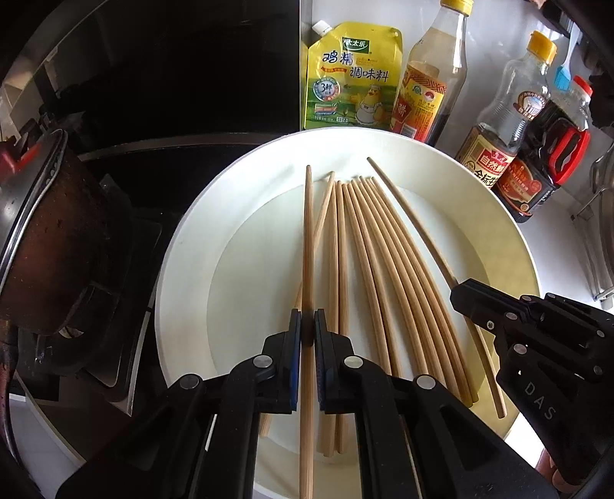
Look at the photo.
Is the spot at (364,166) more in the foreground than the spot at (276,408)? No
How far into the scene is the spot at (431,165), counting from the camera? A rough figure will do. About 196 mm
Distance, the spot at (276,408) to the spot at (364,166)? A rough figure will do. About 222 mm
